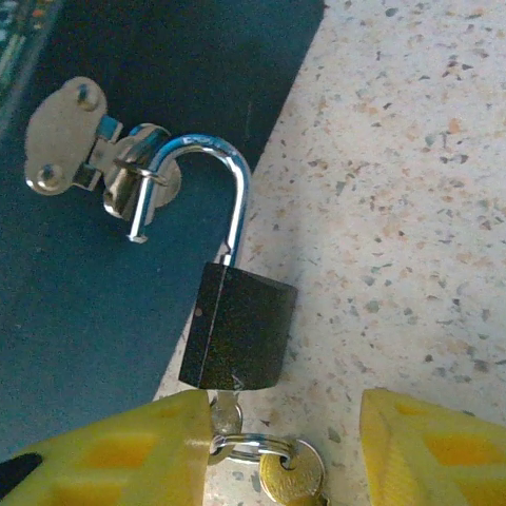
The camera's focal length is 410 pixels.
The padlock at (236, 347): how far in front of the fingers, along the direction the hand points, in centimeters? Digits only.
1.1
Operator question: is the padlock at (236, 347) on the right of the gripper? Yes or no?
No
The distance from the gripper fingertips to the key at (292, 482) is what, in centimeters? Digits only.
2.9
